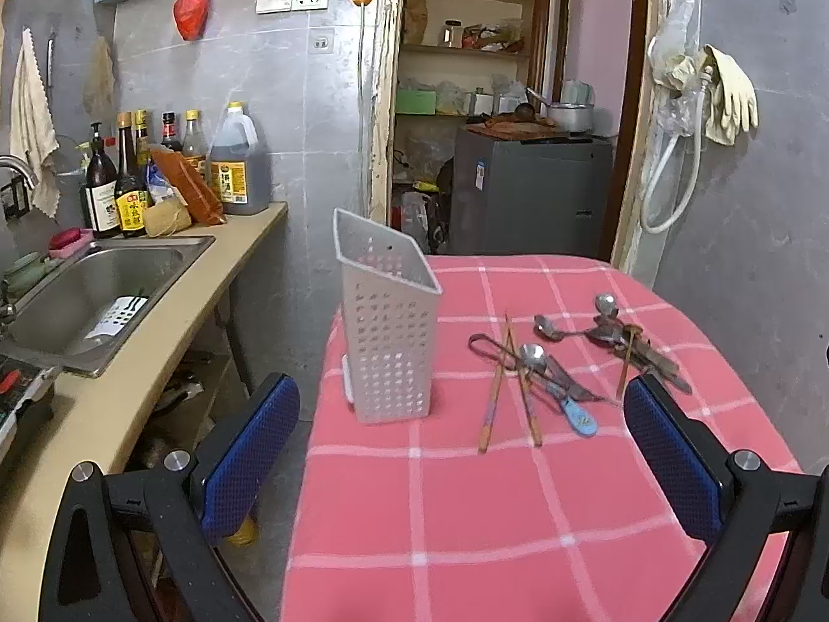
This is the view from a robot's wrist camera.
How long is the white perforated utensil basket at (392, 290) from one end to the other? Answer in a sentence. -> The true length of the white perforated utensil basket at (392, 290), not its pixel size, is 182 millimeters.
What's the distance from my viewpoint to the white perforated utensil basket at (392, 290)? Answer in a sentence. -> In this image, the depth of the white perforated utensil basket at (392, 290) is roughly 275 millimeters.
In this image, is the white perforated utensil basket at (392, 290) narrower than 100 millimeters? Yes or no? -> Yes
